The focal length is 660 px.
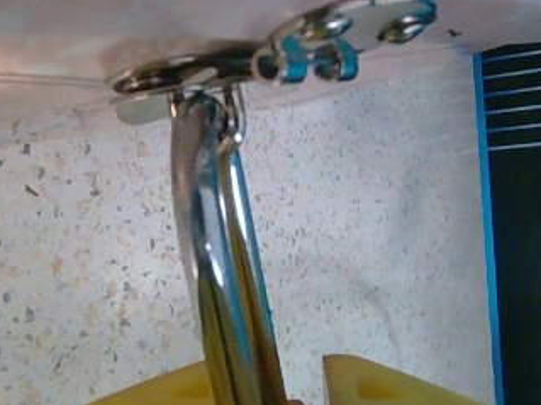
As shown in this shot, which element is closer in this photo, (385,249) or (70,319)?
(70,319)

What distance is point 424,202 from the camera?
426mm

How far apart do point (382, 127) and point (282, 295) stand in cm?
14.7

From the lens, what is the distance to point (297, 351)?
0.266 metres

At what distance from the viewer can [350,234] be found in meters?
0.317

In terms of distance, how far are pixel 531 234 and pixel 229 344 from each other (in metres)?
0.607

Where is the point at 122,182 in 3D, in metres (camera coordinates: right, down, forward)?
(-0.041, -0.006, 0.185)

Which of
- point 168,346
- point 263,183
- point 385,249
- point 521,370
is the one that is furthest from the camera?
point 521,370

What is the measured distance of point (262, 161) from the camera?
9.89 inches

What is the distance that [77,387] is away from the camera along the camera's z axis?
0.548ft

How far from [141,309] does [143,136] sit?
4.9 centimetres

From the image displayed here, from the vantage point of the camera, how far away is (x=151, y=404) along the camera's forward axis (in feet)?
0.250

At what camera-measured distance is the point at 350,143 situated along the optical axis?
1.068 ft

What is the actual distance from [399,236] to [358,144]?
7.1cm

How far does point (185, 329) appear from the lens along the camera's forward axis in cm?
20.5

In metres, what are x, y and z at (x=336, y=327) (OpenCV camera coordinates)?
(0.029, 0.055, 0.299)

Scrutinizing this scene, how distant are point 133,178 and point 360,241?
0.165 m

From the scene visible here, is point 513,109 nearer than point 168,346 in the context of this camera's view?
No

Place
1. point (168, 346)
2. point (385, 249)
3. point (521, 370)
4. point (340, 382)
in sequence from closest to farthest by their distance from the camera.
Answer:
point (340, 382)
point (168, 346)
point (385, 249)
point (521, 370)

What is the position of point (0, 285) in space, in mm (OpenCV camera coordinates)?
(-60, 18, 149)

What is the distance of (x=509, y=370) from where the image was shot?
0.613m

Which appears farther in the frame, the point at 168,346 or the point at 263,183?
the point at 263,183
